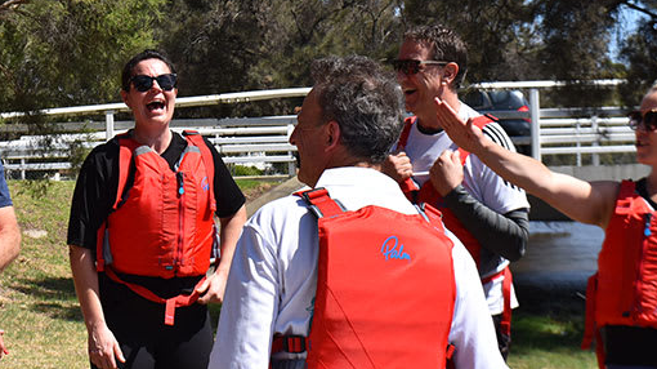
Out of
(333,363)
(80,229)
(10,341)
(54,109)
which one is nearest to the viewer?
(333,363)

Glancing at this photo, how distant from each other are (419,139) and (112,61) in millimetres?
8575

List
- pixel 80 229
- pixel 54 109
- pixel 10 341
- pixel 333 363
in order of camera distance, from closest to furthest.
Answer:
1. pixel 333 363
2. pixel 80 229
3. pixel 10 341
4. pixel 54 109

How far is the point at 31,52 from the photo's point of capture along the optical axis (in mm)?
10958

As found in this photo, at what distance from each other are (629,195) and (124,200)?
74.6 inches

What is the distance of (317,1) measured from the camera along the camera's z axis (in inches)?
1364

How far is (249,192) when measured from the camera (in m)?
13.6

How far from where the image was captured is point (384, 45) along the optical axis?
30510 mm

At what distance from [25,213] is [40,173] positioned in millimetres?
1377

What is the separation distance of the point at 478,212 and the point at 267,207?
1.30 metres

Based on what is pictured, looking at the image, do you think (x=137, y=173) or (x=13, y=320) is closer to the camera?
(x=137, y=173)

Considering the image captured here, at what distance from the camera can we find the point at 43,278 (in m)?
11.7

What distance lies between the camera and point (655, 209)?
2.99 metres

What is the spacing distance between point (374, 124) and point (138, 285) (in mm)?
1711

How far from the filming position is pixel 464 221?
3.19m

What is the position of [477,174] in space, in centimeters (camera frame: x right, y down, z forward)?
(57, -4, 344)

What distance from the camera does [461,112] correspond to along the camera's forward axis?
3.36 meters

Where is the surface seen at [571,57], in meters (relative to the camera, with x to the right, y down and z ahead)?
(2.34, -1.22, 8.57)

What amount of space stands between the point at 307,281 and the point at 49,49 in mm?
9703

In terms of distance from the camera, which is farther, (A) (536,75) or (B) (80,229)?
(A) (536,75)

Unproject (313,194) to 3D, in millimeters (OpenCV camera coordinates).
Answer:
(-34, 22, 2038)

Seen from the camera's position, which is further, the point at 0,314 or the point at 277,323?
the point at 0,314

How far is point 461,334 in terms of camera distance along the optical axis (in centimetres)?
212
